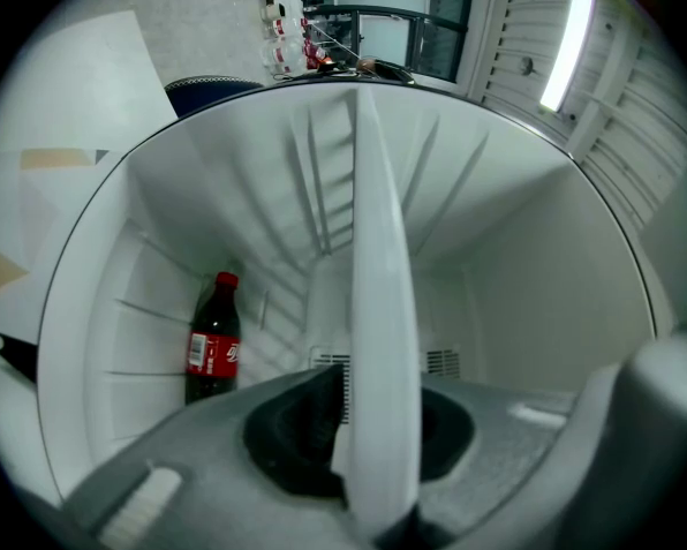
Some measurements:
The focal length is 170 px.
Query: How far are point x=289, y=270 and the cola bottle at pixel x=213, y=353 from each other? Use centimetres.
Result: Approximately 15.2cm
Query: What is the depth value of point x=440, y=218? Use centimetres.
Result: Approximately 17.5cm
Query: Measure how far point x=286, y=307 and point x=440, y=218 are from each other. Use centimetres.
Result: Approximately 22.7cm
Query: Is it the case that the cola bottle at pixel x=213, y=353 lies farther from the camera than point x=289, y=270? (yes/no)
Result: No
